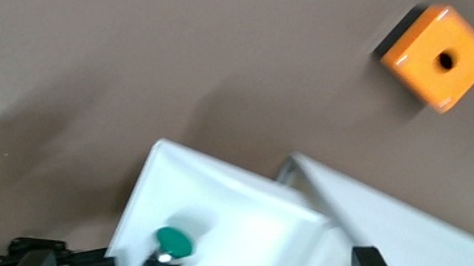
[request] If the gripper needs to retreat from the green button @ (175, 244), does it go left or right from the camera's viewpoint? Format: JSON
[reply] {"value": "right"}
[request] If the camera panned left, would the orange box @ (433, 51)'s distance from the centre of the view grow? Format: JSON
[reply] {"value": "yes"}
